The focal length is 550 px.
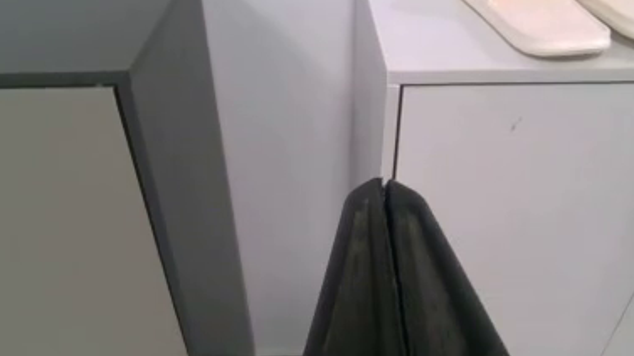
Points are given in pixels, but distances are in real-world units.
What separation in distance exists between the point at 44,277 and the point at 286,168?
1.006 feet

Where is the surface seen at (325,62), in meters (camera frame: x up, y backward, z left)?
(0.123, -0.604, -0.010)

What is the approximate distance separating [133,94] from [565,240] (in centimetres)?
34.6

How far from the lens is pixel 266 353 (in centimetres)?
90.9

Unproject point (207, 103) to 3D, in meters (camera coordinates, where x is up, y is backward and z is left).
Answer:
(0.076, -0.581, 0.112)

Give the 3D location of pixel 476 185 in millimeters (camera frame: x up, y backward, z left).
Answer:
(-6, -402, -118)

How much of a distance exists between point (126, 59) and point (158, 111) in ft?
0.183

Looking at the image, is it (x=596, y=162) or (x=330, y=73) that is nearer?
(x=596, y=162)

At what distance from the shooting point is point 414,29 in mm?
404

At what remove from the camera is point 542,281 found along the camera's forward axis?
0.465 meters

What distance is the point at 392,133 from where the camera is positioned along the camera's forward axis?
0.377 metres

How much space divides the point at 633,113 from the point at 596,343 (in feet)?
0.870

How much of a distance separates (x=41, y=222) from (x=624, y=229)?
45.9 centimetres

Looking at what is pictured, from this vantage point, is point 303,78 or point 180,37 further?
point 303,78

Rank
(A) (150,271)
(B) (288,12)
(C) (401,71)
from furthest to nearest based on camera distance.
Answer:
1. (B) (288,12)
2. (A) (150,271)
3. (C) (401,71)

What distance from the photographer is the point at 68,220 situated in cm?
42.6

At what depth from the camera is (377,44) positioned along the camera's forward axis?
39.5cm

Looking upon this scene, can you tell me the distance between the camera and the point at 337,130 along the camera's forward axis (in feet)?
2.135

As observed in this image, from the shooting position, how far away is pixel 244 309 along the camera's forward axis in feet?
2.596

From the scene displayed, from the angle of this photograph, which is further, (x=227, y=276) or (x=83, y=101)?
(x=227, y=276)

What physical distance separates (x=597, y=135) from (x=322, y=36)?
307mm

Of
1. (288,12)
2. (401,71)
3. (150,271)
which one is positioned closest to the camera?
(401,71)

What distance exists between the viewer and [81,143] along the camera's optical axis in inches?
15.15
